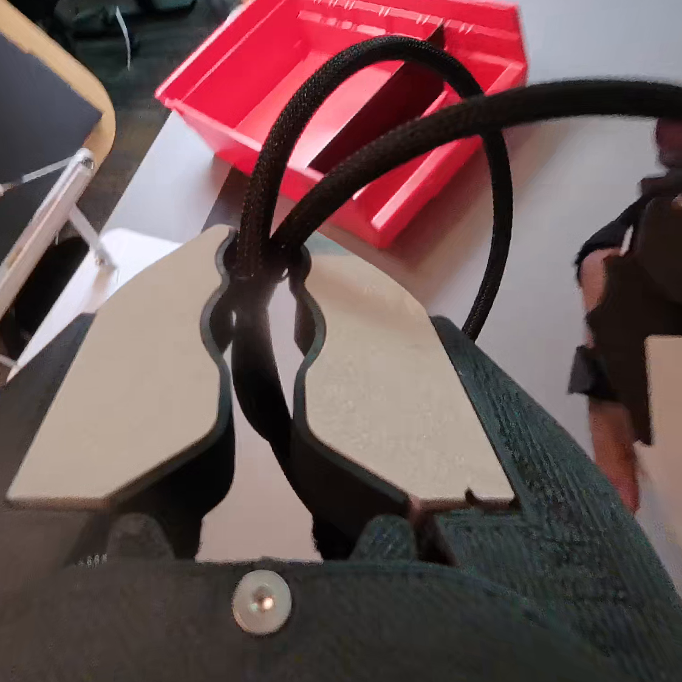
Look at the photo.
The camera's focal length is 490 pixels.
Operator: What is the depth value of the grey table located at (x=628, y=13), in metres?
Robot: approximately 0.477 m
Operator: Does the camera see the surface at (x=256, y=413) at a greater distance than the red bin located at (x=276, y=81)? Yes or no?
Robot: no
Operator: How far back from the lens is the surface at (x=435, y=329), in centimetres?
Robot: approximately 9.7 cm
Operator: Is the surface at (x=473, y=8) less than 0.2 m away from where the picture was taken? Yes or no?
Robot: no
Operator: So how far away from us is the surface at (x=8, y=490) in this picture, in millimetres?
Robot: approximately 61 mm
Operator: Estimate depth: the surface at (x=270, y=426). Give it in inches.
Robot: approximately 5.0 in
